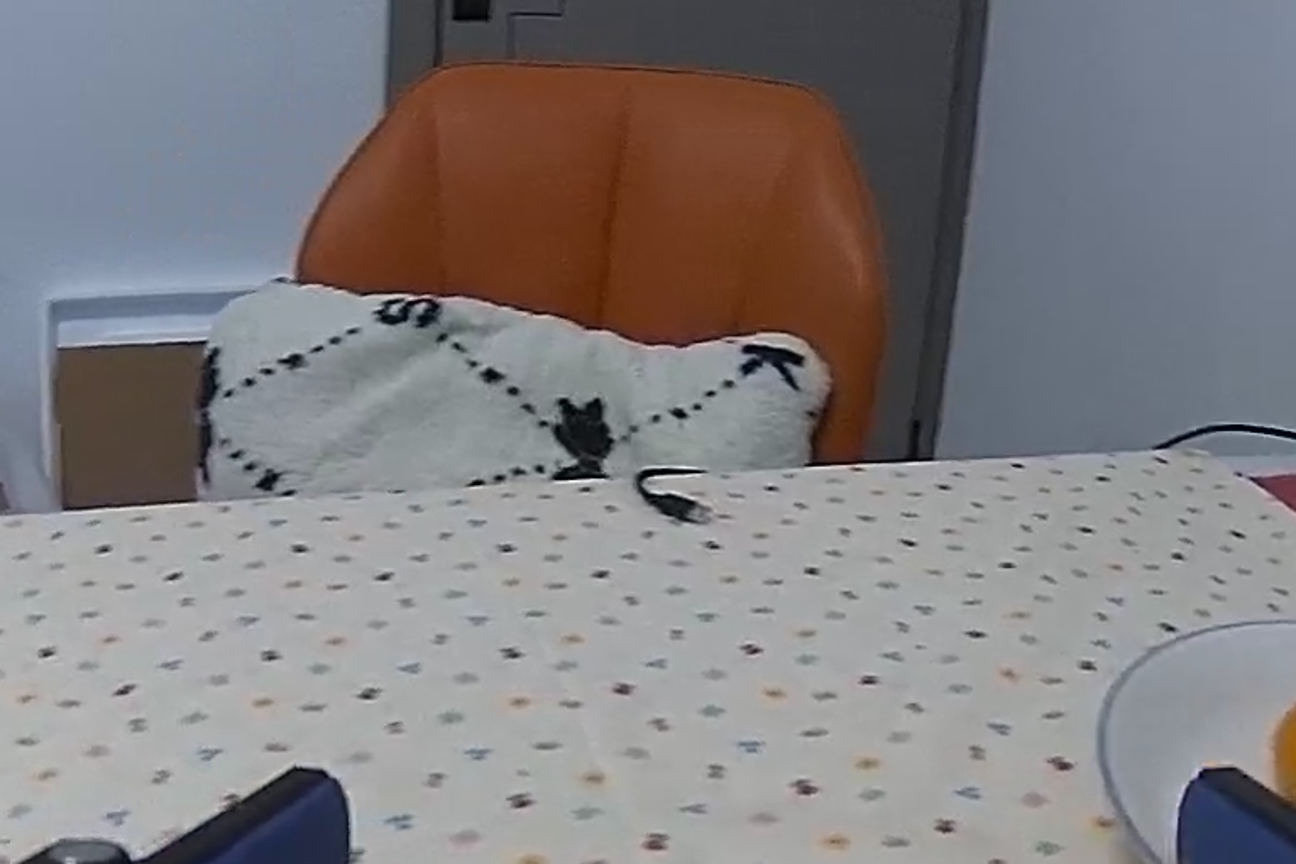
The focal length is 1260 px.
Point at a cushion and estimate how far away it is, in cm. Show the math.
Pixel: (327, 393)
Endpoints: (202, 393), (822, 363)
Size in the image = sqrt((822 - 202)^2 + (393 - 363)^2) = 621 px
Physical size ≈ 47.8 cm
Distance from the camera = focal length * physical size / size in the image = 1260 * 47.8 / 621 = 97.0 cm
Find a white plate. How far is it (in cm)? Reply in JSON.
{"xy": [1202, 705], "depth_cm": 40.9}
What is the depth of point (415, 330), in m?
0.910
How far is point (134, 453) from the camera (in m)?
1.581
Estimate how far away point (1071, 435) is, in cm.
174.3
